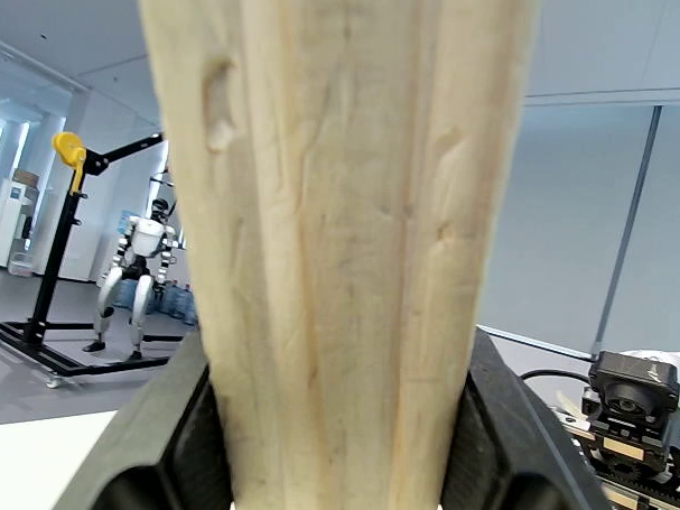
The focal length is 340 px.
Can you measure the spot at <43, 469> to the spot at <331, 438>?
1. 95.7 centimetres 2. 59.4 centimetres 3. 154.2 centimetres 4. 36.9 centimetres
4. 36.9 centimetres
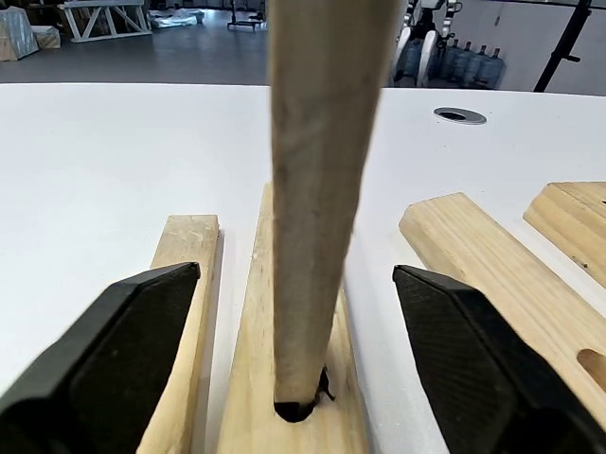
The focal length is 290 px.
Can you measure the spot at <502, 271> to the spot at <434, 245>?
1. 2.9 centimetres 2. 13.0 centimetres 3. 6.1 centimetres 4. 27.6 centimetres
1. 2.9 centimetres
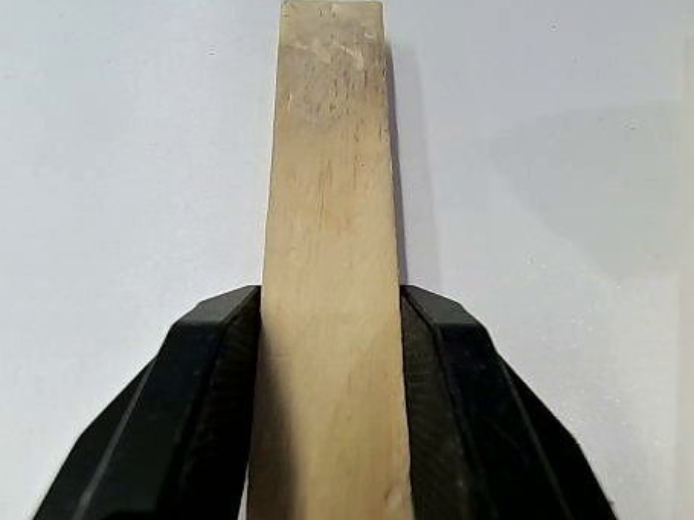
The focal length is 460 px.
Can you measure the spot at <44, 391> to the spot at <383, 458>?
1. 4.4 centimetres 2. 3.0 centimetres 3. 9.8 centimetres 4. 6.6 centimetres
4. 6.6 centimetres
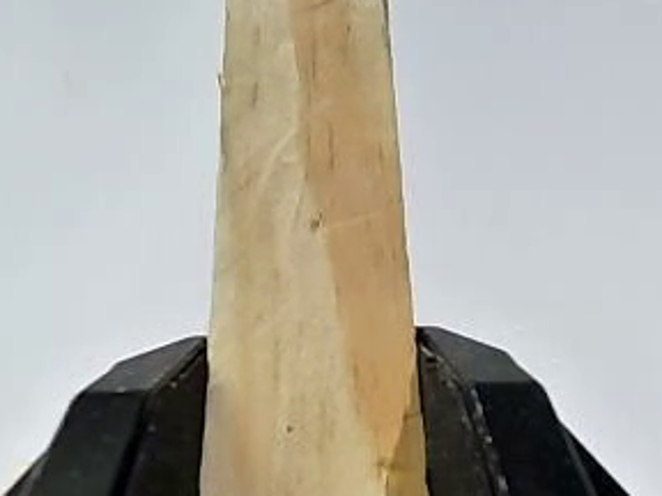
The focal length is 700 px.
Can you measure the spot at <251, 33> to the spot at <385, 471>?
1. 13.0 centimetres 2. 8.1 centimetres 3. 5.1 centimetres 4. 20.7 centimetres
2. 8.1 centimetres
